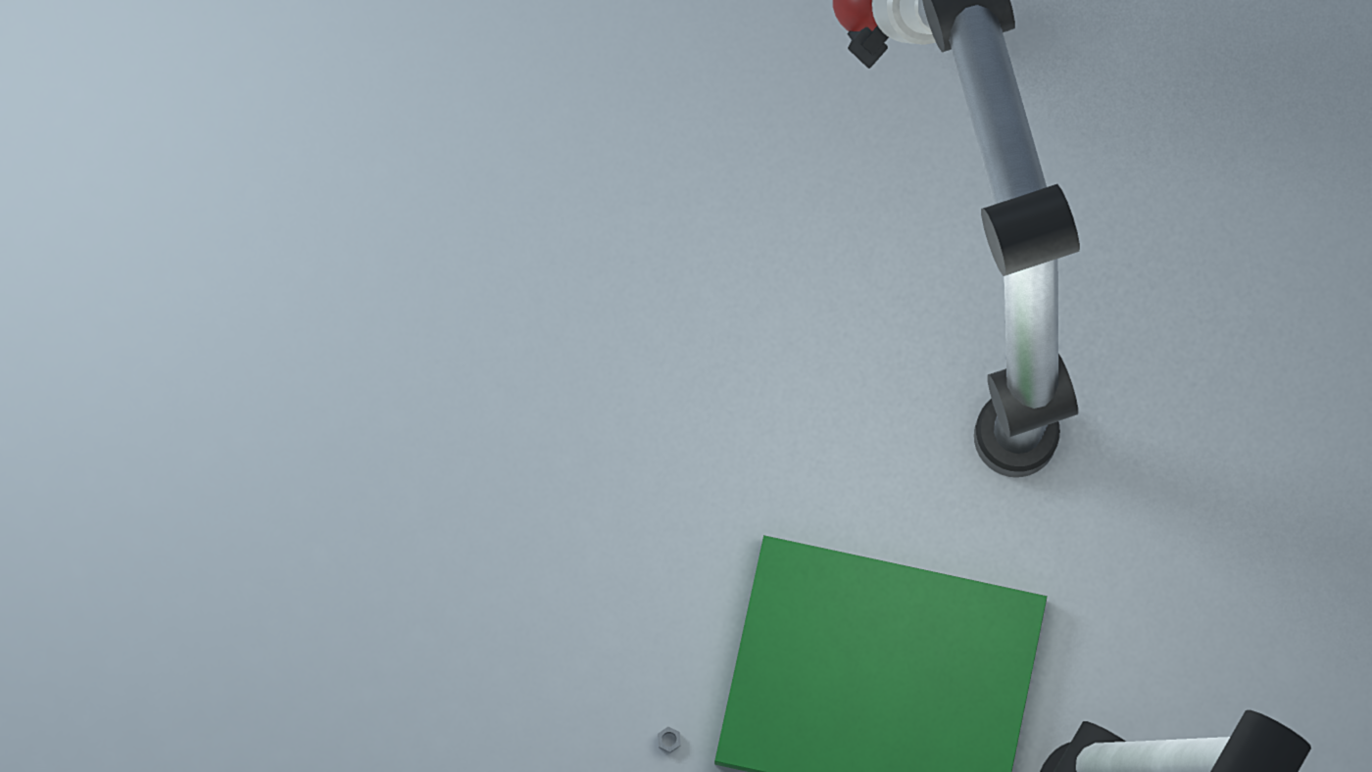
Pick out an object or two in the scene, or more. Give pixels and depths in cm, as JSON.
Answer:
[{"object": "nut", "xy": [662, 734], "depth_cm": 353.6}]

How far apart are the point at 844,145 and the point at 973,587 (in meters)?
0.418

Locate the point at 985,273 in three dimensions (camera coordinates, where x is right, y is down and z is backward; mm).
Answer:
(265, -99, -3631)

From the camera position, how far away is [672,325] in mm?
3621

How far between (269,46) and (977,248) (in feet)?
2.164

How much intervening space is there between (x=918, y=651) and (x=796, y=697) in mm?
113

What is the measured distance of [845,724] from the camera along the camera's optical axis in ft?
11.562

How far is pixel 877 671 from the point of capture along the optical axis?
3533mm

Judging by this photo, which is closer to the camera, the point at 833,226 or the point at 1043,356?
the point at 1043,356

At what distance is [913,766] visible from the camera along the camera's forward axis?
3.517m

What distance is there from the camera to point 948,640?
3539mm

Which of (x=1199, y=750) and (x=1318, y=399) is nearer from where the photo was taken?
(x=1199, y=750)

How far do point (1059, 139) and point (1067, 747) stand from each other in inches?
22.73

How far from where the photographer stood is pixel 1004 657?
3536 millimetres

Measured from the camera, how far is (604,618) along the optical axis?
11.705 feet

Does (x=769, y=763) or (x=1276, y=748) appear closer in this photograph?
(x=1276, y=748)

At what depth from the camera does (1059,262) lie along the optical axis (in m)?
3.633

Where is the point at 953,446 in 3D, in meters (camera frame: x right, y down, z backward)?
(0.235, 0.053, -3.599)
